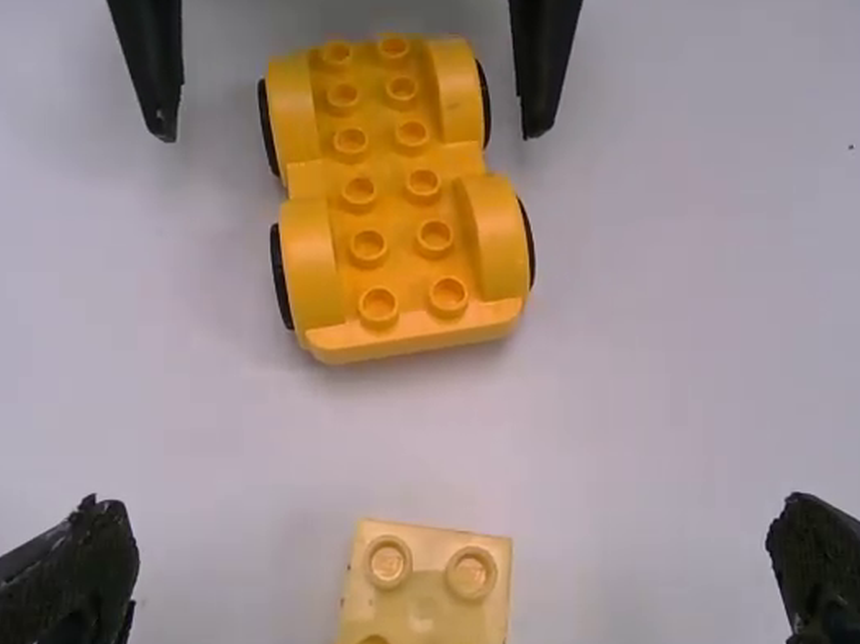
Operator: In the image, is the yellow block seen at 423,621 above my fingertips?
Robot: No.
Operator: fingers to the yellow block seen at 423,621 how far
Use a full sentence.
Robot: Measured at the fingertips, my distance to the yellow block seen at 423,621 is 1.3 inches.
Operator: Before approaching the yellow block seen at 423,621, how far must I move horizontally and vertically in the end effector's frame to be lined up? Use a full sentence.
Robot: In the gripper frame, pointing the fingers straight at the yellow block seen at 423,621 calls for a shift of 0.1 inches left and 1.2 inches down.
